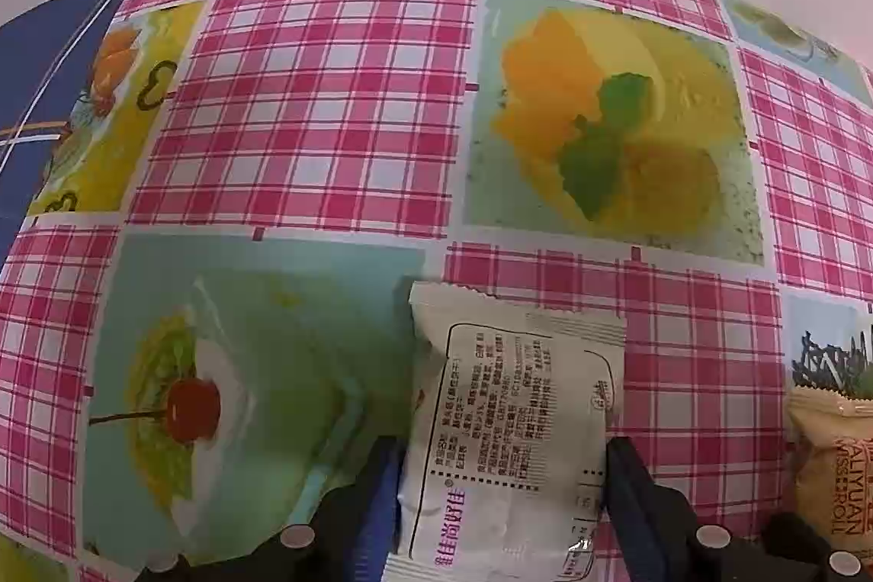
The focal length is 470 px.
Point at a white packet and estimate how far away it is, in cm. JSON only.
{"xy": [521, 390], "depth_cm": 11.4}
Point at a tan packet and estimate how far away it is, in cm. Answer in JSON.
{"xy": [855, 445], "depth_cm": 11.1}
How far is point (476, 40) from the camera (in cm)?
15.5
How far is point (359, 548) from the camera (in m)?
0.076
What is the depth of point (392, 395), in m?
0.128
